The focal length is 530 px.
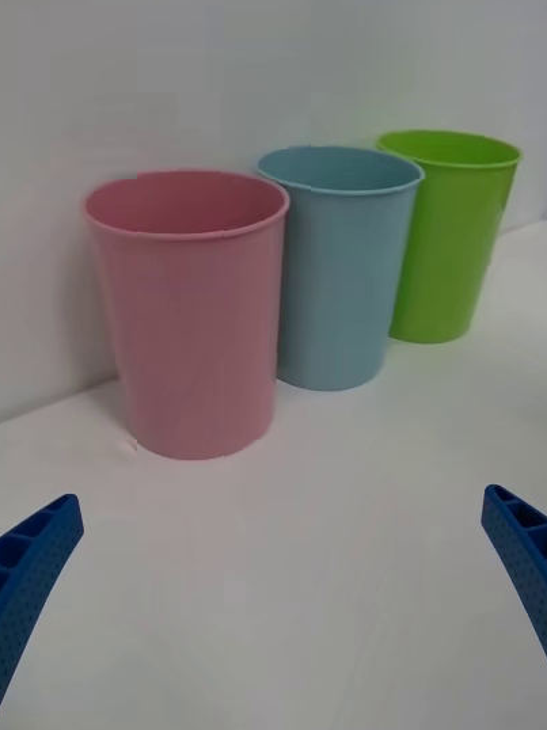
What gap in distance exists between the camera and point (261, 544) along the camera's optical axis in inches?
16.78

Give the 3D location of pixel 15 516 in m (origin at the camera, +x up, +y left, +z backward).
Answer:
(-0.125, 0.213, -0.445)

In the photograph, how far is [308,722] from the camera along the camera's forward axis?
31.9 centimetres

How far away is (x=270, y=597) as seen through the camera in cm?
38.8

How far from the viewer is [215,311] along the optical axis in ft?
1.336

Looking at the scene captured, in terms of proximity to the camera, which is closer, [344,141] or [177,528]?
[177,528]

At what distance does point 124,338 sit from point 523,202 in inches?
31.64

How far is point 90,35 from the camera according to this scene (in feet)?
1.350

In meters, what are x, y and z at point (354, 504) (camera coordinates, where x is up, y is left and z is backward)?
(-0.120, -0.070, -0.459)

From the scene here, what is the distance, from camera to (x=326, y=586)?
0.395 meters

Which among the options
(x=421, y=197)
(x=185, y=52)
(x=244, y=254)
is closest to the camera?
(x=244, y=254)

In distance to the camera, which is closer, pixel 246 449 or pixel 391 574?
pixel 391 574

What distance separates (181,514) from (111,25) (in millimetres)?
399

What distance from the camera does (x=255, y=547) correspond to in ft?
1.390

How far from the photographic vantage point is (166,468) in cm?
49.3

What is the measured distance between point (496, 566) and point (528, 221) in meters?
0.782

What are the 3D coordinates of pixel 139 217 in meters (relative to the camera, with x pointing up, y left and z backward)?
(0.134, 0.122, -0.486)

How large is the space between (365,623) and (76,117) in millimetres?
450

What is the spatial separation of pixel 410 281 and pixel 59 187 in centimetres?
38.1

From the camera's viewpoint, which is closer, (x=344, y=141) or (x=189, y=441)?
(x=189, y=441)

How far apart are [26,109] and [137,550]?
355 millimetres

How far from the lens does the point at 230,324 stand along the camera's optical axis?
1.382 ft

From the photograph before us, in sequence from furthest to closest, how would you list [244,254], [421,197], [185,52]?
[421,197], [185,52], [244,254]
